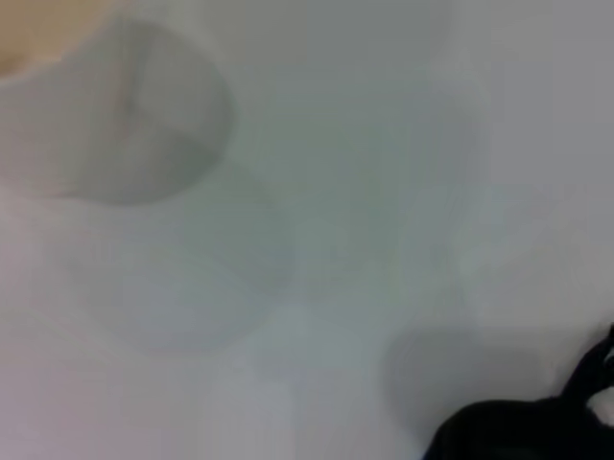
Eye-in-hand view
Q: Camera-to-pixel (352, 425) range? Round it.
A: around 20 cm
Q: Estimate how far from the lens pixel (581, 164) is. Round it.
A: around 24 cm
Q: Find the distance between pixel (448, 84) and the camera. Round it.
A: around 24 cm
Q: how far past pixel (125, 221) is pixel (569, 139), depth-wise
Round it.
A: around 4 cm
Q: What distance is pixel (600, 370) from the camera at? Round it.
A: around 22 cm
